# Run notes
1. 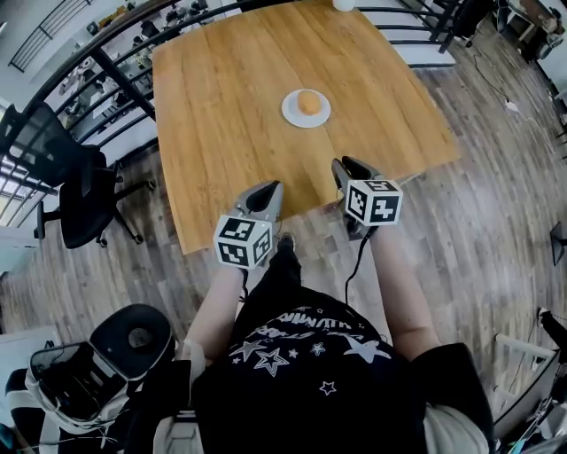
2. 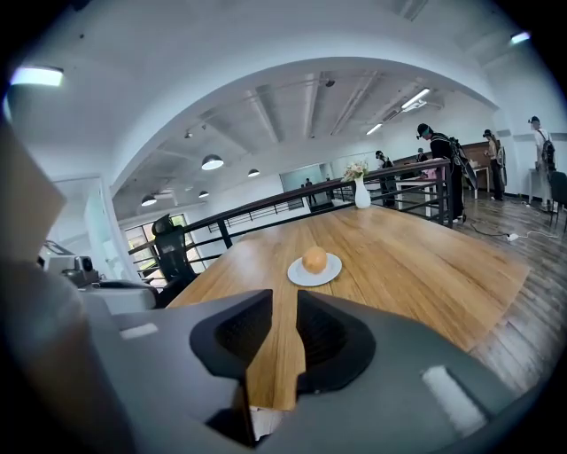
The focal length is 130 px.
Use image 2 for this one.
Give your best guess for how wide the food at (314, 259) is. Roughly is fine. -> roughly 69 mm
